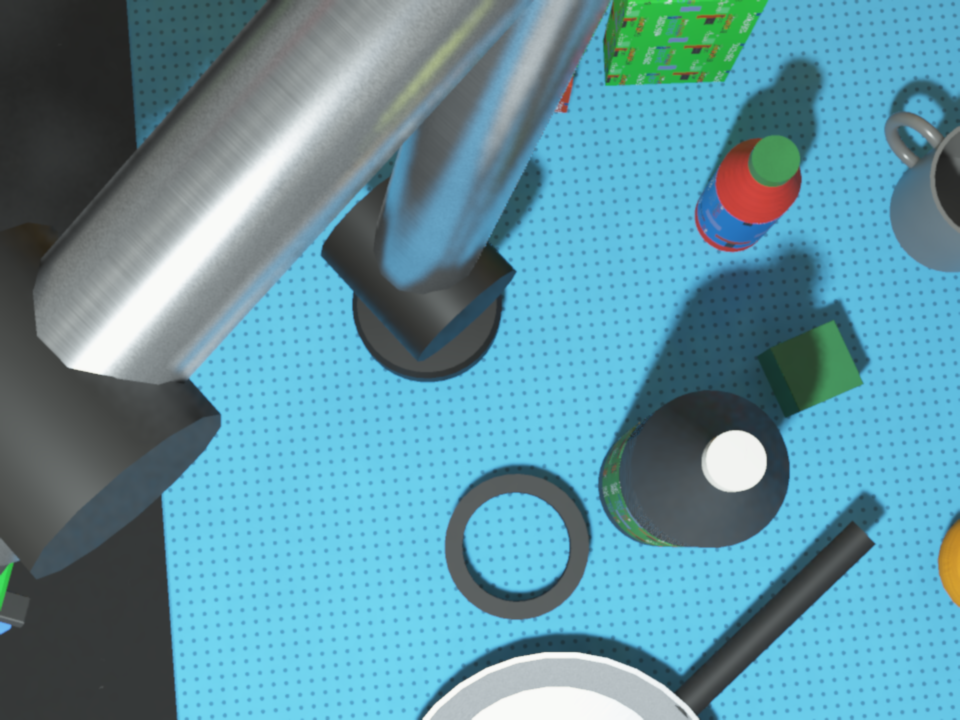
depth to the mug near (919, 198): 99.3 cm
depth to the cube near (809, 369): 99.9 cm
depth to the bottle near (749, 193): 93.1 cm
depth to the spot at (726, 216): 97.5 cm
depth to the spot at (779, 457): 79.2 cm
